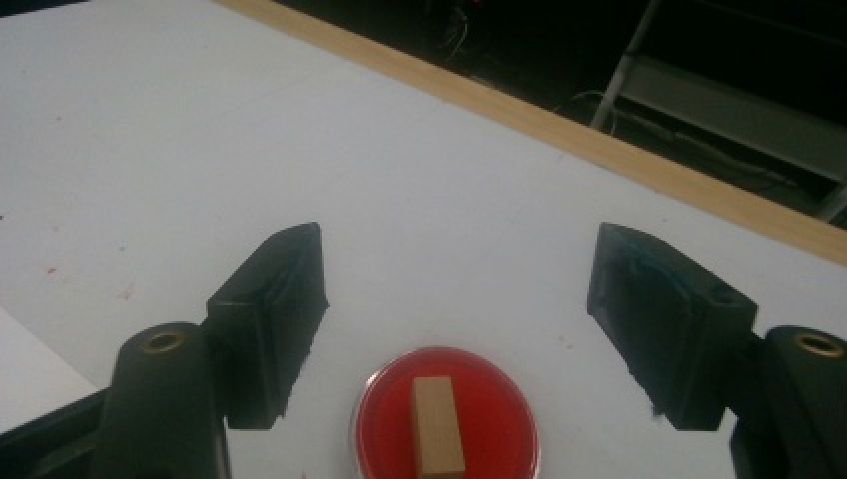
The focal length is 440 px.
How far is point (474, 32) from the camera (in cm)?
175.5
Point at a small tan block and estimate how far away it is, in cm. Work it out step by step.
Position in the image: (436, 424)
Endpoints: (416, 429), (458, 426)
Apparent size = sqrt((458 - 416)**2 + (429 - 426)**2) = 42 px
Physical size ~ 1.5 cm
Depth = focal length * physical size / apparent size = 440 * 1.5 / 42 = 15.7 cm
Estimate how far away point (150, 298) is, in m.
0.220
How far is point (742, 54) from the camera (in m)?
1.256
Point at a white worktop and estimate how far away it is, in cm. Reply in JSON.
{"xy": [150, 130], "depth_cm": 31.7}
